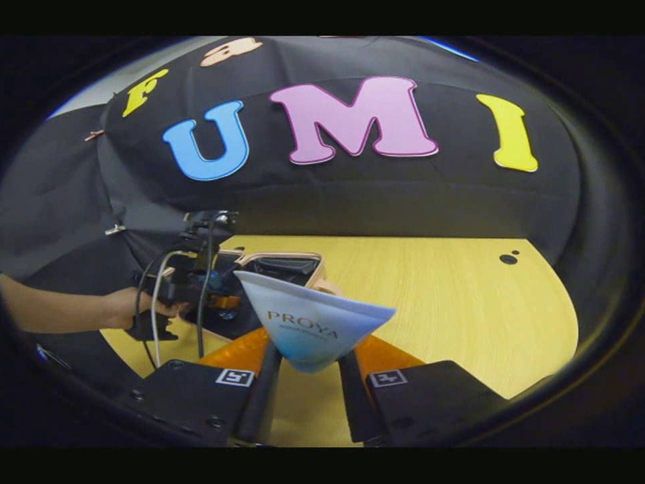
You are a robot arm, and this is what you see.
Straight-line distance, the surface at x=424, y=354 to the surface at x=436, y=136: 507mm.
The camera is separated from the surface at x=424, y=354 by 237mm.
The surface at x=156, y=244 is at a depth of 654mm.
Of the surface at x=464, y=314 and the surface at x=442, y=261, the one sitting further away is the surface at x=442, y=261.
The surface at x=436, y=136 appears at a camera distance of 345mm.
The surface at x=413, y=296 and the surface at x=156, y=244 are 953mm apart.
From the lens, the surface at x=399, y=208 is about 515mm away.
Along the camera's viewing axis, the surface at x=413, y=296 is 374mm out.
